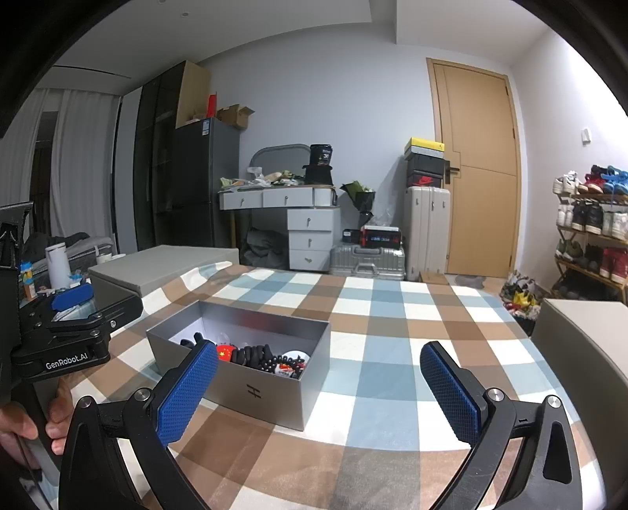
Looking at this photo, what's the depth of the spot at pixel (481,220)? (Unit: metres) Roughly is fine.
1.8 metres
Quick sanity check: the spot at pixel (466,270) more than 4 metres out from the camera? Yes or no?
no
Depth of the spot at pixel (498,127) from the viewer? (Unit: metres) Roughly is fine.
1.5 metres
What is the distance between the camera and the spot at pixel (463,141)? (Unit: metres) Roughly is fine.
1.7 metres
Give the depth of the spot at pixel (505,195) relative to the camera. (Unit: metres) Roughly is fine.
1.7 metres
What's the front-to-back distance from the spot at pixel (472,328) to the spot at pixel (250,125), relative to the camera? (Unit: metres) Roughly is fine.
1.7 metres
